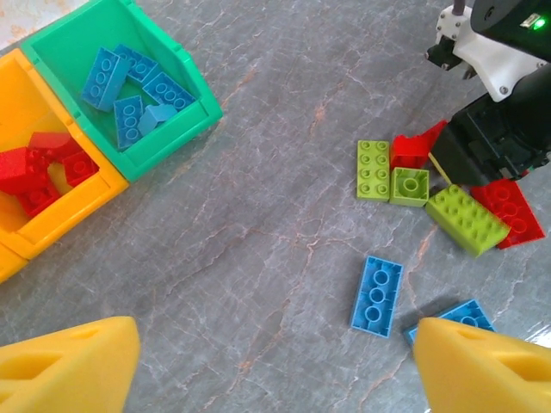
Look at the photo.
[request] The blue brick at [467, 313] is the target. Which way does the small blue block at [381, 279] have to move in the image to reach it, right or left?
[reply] right
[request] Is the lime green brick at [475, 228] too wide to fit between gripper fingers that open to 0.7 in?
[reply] Yes.
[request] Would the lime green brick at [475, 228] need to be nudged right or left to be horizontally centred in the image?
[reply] left
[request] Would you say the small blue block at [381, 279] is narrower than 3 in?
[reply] Yes.
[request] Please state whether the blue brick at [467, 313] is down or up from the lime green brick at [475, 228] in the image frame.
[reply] down
